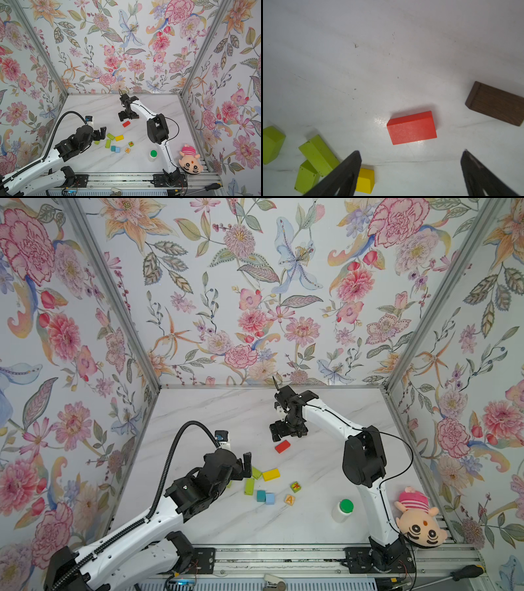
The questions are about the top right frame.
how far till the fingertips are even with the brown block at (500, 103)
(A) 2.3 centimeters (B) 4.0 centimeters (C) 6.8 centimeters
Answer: B
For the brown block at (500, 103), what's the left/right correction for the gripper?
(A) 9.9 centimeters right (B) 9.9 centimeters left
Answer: A
